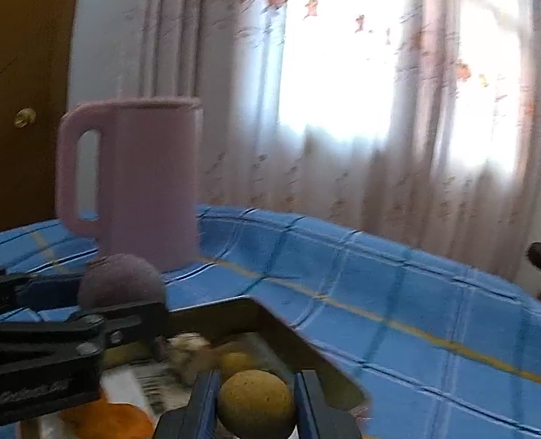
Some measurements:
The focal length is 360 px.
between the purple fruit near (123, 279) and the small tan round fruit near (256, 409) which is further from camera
the purple fruit

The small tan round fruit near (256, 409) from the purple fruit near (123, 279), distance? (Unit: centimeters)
9.7 centimeters

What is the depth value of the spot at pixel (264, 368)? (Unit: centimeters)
26.8 centimeters

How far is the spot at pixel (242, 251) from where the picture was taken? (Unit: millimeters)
476 millimeters

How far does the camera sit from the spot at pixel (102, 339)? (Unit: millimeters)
116 millimeters

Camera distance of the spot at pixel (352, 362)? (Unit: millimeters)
293 millimeters

